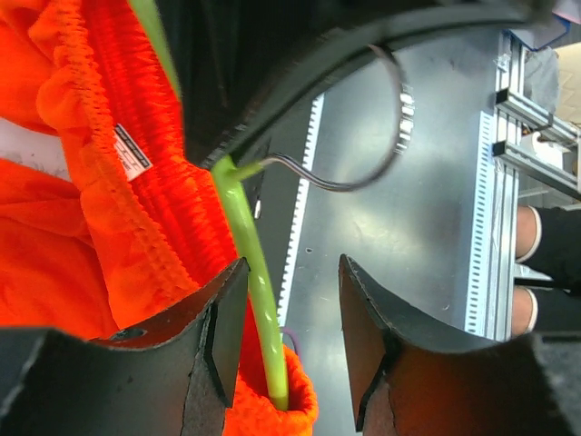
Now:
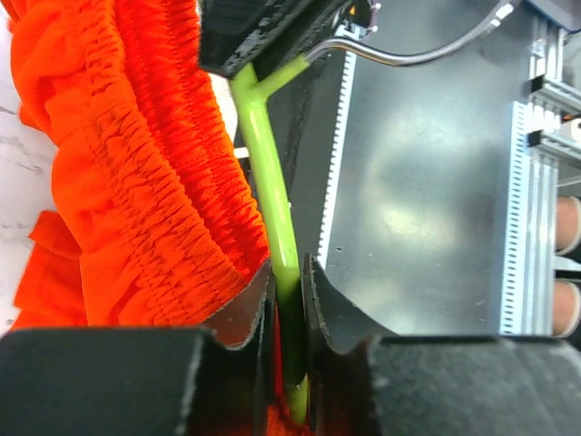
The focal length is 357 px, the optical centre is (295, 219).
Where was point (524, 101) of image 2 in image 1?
[490, 112]
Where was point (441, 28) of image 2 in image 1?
hidden
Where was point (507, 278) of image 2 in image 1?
[471, 283]
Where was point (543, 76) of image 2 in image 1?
[507, 89]
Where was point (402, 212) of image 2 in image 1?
[373, 215]
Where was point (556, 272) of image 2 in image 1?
[516, 279]
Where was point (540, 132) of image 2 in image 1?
[504, 142]
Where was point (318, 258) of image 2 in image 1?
[288, 259]
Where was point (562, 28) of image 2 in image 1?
[524, 46]
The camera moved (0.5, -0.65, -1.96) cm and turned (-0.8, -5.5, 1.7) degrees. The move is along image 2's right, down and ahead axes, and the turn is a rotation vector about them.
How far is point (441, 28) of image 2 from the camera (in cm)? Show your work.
Match in image 1: hidden, so can't triangulate
Estimated depth ≈ 61.9 cm
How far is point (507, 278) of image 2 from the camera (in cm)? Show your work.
Match in image 1: (471, 283)
Lens distortion: small
Without the rotation = (471, 283) rotated by (0.8, 5.5, -1.7) degrees = (517, 275)
Shift in x = 517 - 507 = 10 px
Pixels from centre = 517 - 295 = 222 px
Depth = (focal length · move right - pixels from centre · move ahead) / shift = (357 · 0.5 - 222 · (-1.96)) / 10 = (178.5 - (-435.12)) / 10 = 613.62 / 10 = 61.4 cm
